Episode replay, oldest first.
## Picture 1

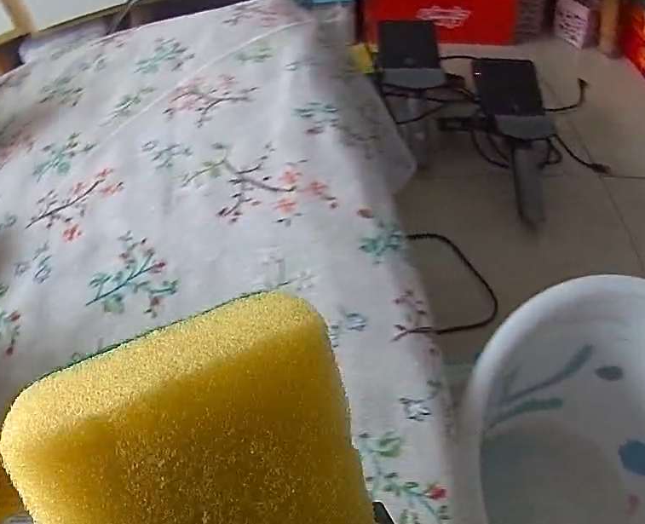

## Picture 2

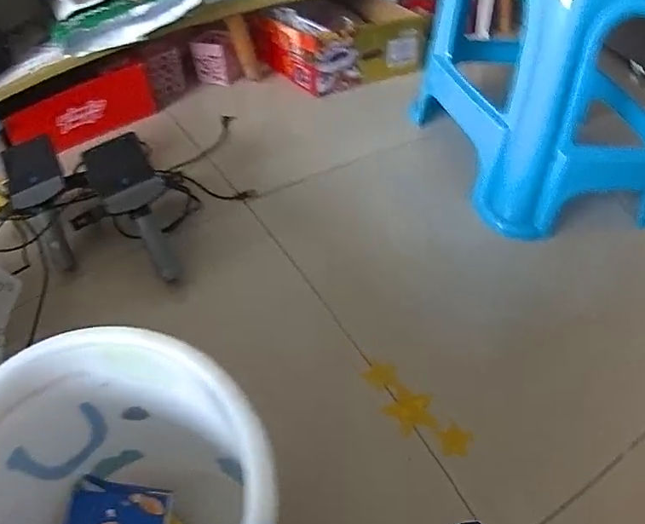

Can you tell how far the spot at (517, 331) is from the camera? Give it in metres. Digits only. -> 0.648
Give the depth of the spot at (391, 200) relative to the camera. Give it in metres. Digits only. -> 0.804
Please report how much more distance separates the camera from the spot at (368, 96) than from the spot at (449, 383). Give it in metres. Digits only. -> 0.426
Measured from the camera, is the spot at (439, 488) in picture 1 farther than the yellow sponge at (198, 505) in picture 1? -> Yes
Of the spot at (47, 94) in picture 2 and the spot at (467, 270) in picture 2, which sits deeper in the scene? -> spot at (47, 94) in picture 2
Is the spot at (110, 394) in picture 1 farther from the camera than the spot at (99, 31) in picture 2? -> No
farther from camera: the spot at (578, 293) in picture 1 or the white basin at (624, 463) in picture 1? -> white basin at (624, 463) in picture 1
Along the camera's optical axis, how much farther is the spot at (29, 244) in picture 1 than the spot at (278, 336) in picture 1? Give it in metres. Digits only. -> 0.183
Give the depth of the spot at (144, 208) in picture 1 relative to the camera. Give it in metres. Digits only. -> 0.272
